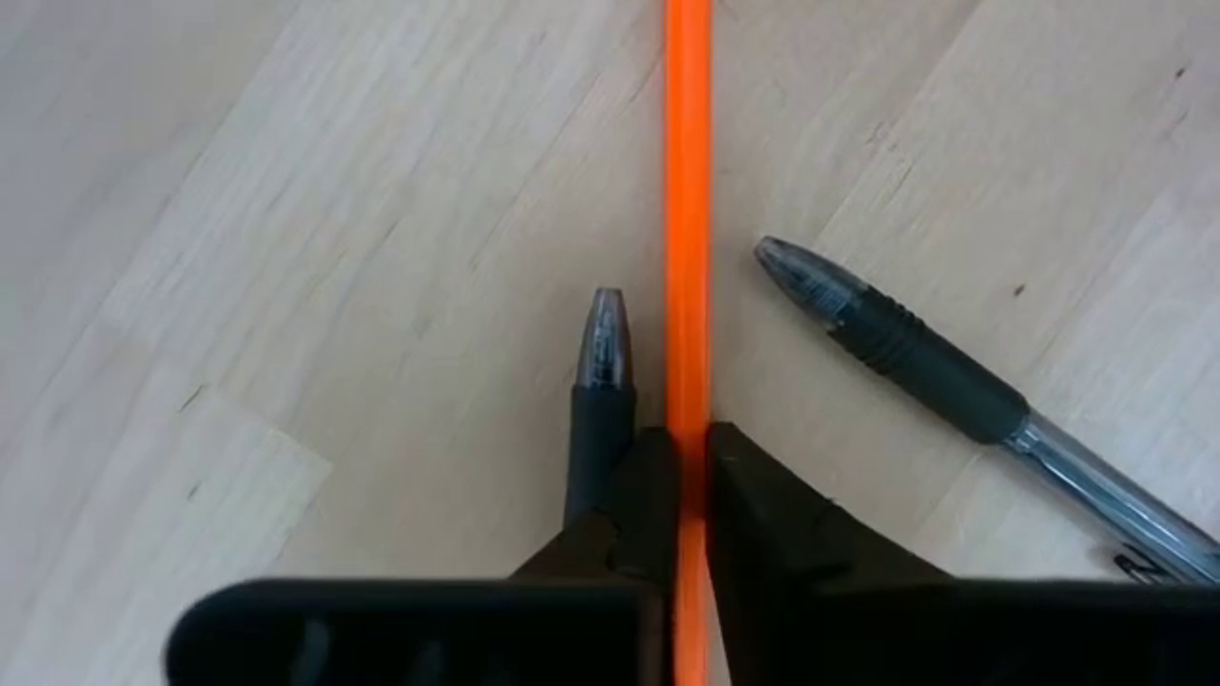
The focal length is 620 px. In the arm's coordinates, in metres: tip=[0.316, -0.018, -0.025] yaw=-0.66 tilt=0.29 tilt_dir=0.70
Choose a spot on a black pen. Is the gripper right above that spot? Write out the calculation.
Black pen: pixel (599, 435)
Where the gripper would land: (672, 456)
Offset right in the image ~ -0.013 m
Offset up in the image ~ 0.007 m
Image right, in the arm's axes = (cos(yaw), sin(yaw)) = (cos(-0.66), sin(-0.66)) = (0.790, -0.613)
Image up, in the arm's axes = (-sin(yaw), cos(yaw)) = (0.613, 0.790)
Move = offset right * image right + offset up * image up = -0.013 * (0.790, -0.613) + 0.007 * (0.613, 0.790) = (-0.006, 0.013) m
Target = tip + move = (0.316, -0.018) + (-0.006, 0.013) = (0.310, -0.005) m
Distance to move = sqrt((-0.006)**2 + 0.013**2) = 0.014 m
Lined up (within 0.02 m)? 0.014 < 0.02, so yes
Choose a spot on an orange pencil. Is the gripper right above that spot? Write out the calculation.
Orange pencil: pixel (696, 172)
Where the gripper would land: (672, 456)
Offset right in the image ~ 0.002 m
Offset up in the image ~ 0.047 m
Image right, in the arm's axes = (cos(yaw), sin(yaw)) = (cos(-0.66), sin(-0.66)) = (0.790, -0.613)
Image up, in the arm's axes = (-sin(yaw), cos(yaw)) = (0.613, 0.790)
Move = offset right * image right + offset up * image up = 0.002 * (0.790, -0.613) + 0.047 * (0.613, 0.790) = (0.030, 0.036) m
Target = tip + move = (0.316, -0.018) + (0.030, 0.036) = (0.346, 0.018) m
Distance to move = sqrt(0.030**2 + 0.036**2) = 0.047 m
Lined up (within 0.02 m)? 0.047 >= 0.02, so no
